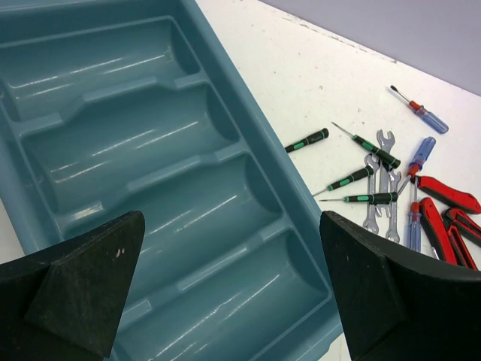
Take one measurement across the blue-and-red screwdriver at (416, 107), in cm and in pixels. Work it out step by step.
Real size ≈ 15.7 cm
Endpoints: (390, 86), (447, 132)
Apparent size = √((447 - 390)² + (132 - 86)²) = 73 px
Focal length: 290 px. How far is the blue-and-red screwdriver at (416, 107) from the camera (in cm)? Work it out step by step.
Depth = focal length × real size / apparent size = 290 × 15.7 / 73 = 62.4 cm
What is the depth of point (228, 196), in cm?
41.7
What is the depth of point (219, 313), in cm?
36.2
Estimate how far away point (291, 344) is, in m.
0.318
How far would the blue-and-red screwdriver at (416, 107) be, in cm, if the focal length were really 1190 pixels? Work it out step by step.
Depth = focal length × real size / apparent size = 1190 × 15.7 / 73 = 255.9 cm
